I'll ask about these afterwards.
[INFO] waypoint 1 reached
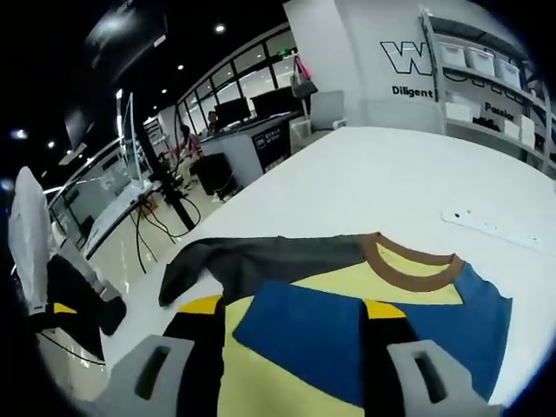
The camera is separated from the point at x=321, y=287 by 199mm.
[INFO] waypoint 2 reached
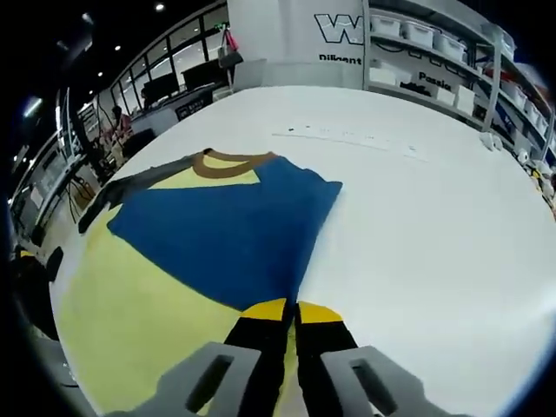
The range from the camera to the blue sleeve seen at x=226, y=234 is 162mm.
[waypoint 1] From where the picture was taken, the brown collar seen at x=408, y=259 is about 188mm away.
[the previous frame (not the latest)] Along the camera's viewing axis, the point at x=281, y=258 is 249mm out.
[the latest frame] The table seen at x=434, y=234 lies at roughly 144mm from the camera.
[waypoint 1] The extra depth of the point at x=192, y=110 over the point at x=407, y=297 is 4193mm.
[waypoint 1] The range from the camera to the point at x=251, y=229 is 325mm.
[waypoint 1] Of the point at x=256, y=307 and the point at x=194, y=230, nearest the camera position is the point at x=256, y=307.
